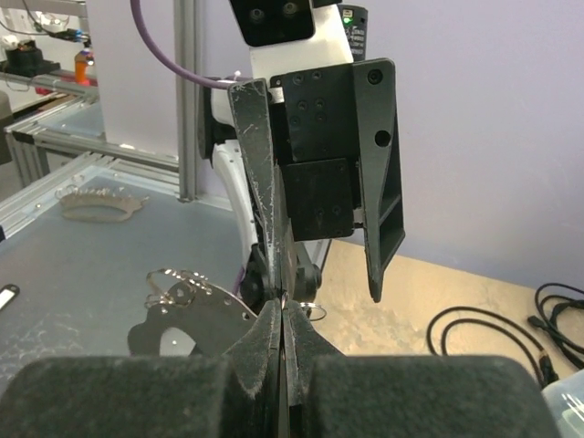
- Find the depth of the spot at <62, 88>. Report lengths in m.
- 1.330 m.
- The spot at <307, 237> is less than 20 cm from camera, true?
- Nope.
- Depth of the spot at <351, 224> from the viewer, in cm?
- 24.2 cm.
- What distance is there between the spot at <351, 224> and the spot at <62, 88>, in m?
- 1.430 m.
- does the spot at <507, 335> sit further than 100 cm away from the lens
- Nope.
